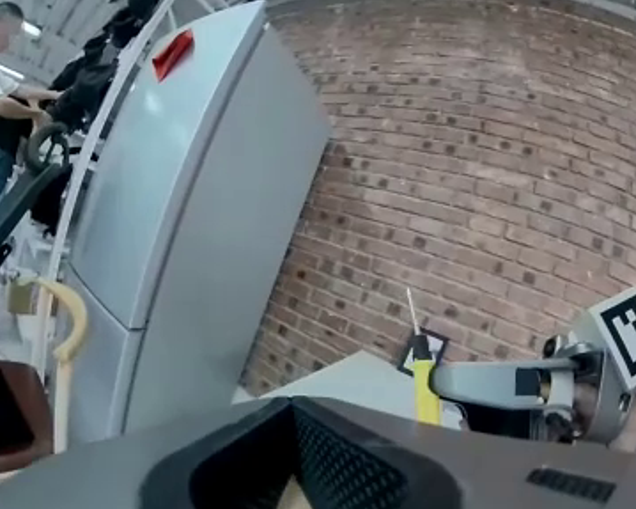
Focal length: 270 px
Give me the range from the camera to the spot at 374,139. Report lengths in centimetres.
100 centimetres.
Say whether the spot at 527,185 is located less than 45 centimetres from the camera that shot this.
No.
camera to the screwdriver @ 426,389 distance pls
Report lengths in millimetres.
190 millimetres.
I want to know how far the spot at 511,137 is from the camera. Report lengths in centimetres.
80 centimetres.
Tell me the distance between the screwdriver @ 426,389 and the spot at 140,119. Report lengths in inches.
34 inches.
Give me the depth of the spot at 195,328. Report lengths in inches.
27 inches.
